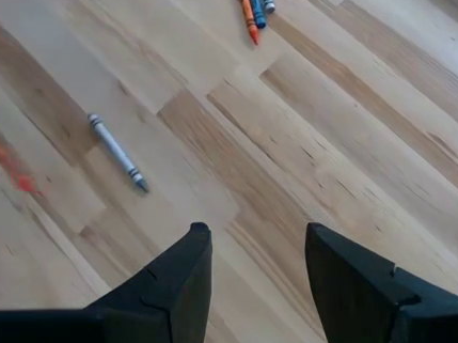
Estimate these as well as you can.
If I drag the blue crayon located at 261,22 straight toward the grey-white crayon located at 94,120, which way does it move in the image, right or left?
Left
Which side of the photo, top or bottom, should a crop start from so that the blue crayon located at 261,22 disappears before the grey-white crayon located at 94,120?
Top
Suppose the grey-white crayon located at 94,120 is rotated so it points at the blue crayon located at 261,22. Does it then point right or left in the camera's view?
Right
Scanning the photo from top to bottom, which of the grey-white crayon located at 94,120 or the orange crayon located at 247,6 would you reach first?
The orange crayon
